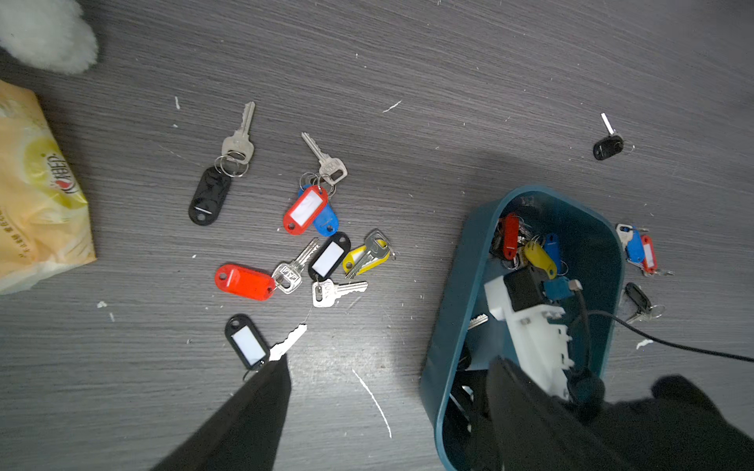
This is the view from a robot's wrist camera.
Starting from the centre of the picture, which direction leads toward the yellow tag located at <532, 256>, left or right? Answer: right
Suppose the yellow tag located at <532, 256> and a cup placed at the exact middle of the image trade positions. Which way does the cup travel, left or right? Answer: right
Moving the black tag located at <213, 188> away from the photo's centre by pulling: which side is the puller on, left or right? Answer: left
